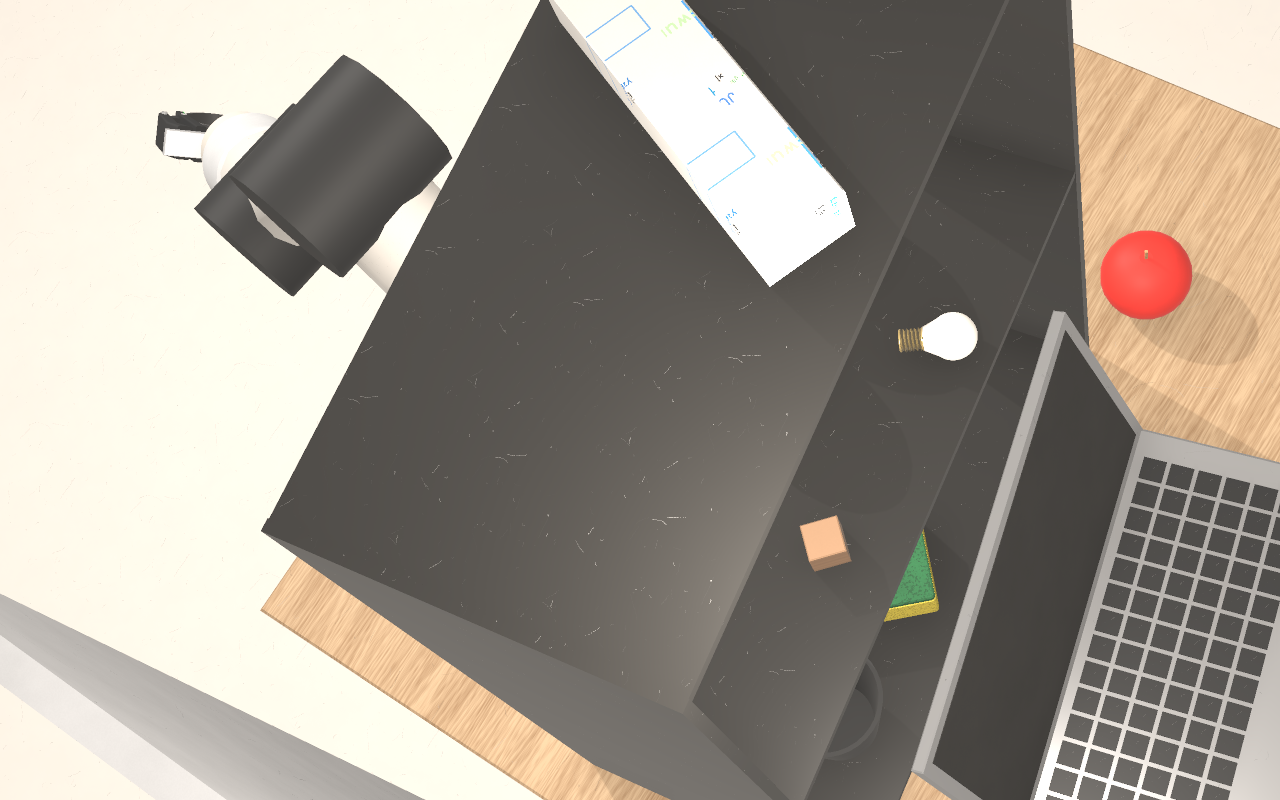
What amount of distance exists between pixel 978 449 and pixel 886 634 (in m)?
0.15

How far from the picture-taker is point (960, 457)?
1.36 meters

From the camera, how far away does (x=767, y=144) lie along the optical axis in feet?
2.64

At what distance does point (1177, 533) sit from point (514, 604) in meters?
0.66

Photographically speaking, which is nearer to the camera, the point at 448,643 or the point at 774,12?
the point at 774,12

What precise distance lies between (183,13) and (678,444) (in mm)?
2241

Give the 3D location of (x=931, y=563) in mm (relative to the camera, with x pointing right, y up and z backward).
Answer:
(207, -116, -1338)

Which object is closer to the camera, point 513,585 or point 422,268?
point 513,585

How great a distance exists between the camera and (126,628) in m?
2.49

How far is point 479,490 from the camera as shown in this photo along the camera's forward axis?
816 mm

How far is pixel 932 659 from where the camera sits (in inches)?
51.72

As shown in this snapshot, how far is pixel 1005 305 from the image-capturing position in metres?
1.09

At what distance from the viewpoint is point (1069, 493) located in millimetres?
1234

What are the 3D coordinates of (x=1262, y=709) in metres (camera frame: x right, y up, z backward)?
(0.411, -0.204, -1.244)

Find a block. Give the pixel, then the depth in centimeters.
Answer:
(825, 543), 104.4 centimeters

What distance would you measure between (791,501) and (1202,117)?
1.801 ft

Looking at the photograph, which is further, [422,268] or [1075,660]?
[1075,660]

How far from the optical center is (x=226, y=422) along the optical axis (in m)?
2.57
